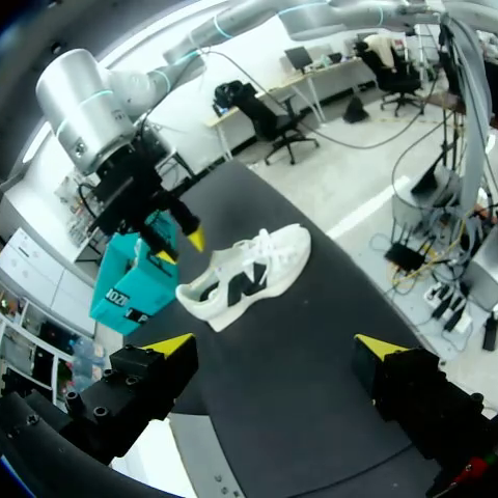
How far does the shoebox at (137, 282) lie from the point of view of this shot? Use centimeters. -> 48
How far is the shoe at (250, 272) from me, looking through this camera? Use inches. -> 15
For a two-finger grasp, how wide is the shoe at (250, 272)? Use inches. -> 5
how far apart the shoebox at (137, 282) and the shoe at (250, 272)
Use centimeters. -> 33
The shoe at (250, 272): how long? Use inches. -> 11
